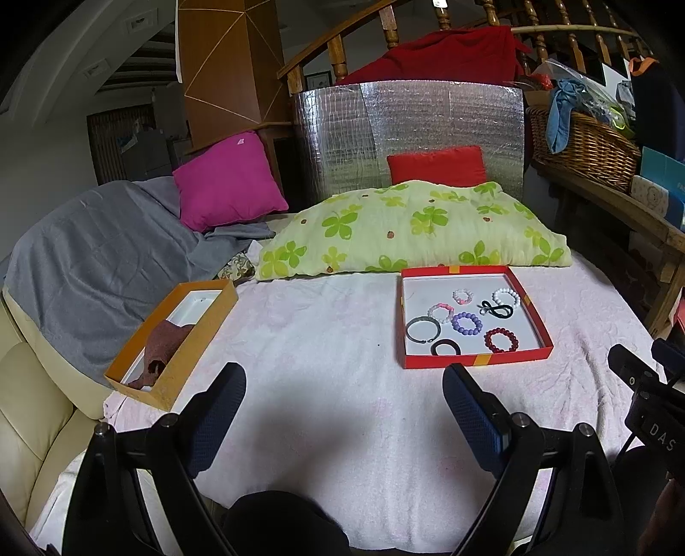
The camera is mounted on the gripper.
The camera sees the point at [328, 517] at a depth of 0.23 m.
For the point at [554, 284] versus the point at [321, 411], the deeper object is the point at [554, 284].
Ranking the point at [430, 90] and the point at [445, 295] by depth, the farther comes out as the point at [430, 90].
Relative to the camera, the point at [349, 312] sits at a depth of 0.54 m.
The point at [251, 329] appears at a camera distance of 0.54 m.
